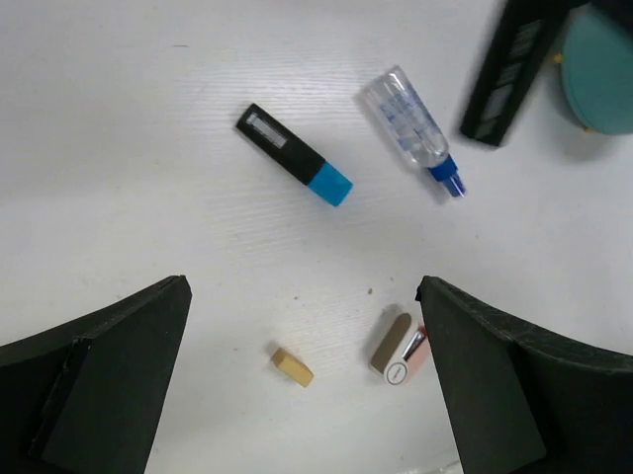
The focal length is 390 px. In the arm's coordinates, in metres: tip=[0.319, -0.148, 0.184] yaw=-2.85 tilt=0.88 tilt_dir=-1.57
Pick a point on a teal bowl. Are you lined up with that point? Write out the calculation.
Teal bowl: at (605, 69)
Spot straight below the gripper: (240, 251)
Error right in the picture ≈ 0.327 m
Error up in the picture ≈ 0.163 m
Picture right, in the arm's axes = (cos(yaw), sin(yaw)) = (cos(-2.85), sin(-2.85)) = (-0.958, -0.287)
Picture up, in the arm's axes = (-sin(yaw), cos(yaw)) = (0.287, -0.958)
Move = error right × picture right + error up × picture up = 0.327 × (-0.958, -0.287) + 0.163 × (0.287, -0.958) = (-0.266, -0.250) m
New position = tip + move = (0.319, -0.148) + (-0.266, -0.250) = (0.053, -0.398) m
Distance to move = √((-0.266)² + (-0.250)²) = 0.365 m
Lined up (within 0.02 m)? 0.365 ≥ 0.02, so no
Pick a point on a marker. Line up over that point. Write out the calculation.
Marker: at (294, 154)
Spot straight below the gripper: (240, 251)
Error right in the picture ≈ 0.041 m
Error up in the picture ≈ 0.077 m
Picture right, in the arm's axes = (cos(yaw), sin(yaw)) = (cos(-2.85), sin(-2.85)) = (-0.958, -0.287)
Picture up, in the arm's axes = (-sin(yaw), cos(yaw)) = (0.287, -0.958)
Move = error right × picture right + error up × picture up = 0.041 × (-0.958, -0.287) + 0.077 × (0.287, -0.958) = (-0.017, -0.086) m
New position = tip + move = (0.319, -0.148) + (-0.017, -0.086) = (0.302, -0.234) m
Distance to move = √((-0.017)² + (-0.086)²) = 0.088 m
Lined up before moving (within 0.02 m)? 0.088 ≥ 0.02, so no
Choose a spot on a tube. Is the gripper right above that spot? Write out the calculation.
Tube: at (410, 127)
Spot straight below the gripper: (240, 251)
Error right in the picture ≈ 0.143 m
Error up in the picture ≈ 0.104 m
Picture right, in the arm's axes = (cos(yaw), sin(yaw)) = (cos(-2.85), sin(-2.85)) = (-0.958, -0.287)
Picture up, in the arm's axes = (-sin(yaw), cos(yaw)) = (0.287, -0.958)
Move = error right × picture right + error up × picture up = 0.143 × (-0.958, -0.287) + 0.104 × (0.287, -0.958) = (-0.107, -0.141) m
New position = tip + move = (0.319, -0.148) + (-0.107, -0.141) = (0.212, -0.289) m
Distance to move = √((-0.107)² + (-0.141)²) = 0.177 m
Lined up (within 0.02 m)? 0.177 ≥ 0.02, so no
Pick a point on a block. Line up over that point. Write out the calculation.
Block: at (294, 366)
Spot straight below the gripper: (240, 251)
Error right in the picture ≈ 0.040 m
Error up in the picture ≈ -0.094 m
Picture right, in the arm's axes = (cos(yaw), sin(yaw)) = (cos(-2.85), sin(-2.85)) = (-0.958, -0.287)
Picture up, in the arm's axes = (-sin(yaw), cos(yaw)) = (0.287, -0.958)
Move = error right × picture right + error up × picture up = 0.040 × (-0.958, -0.287) + (-0.094) × (0.287, -0.958) = (-0.065, 0.079) m
New position = tip + move = (0.319, -0.148) + (-0.065, 0.079) = (0.254, -0.069) m
Distance to move = √((-0.065)² + 0.079²) = 0.102 m
Lined up before moving (within 0.02 m)? 0.102 ≥ 0.02, so no
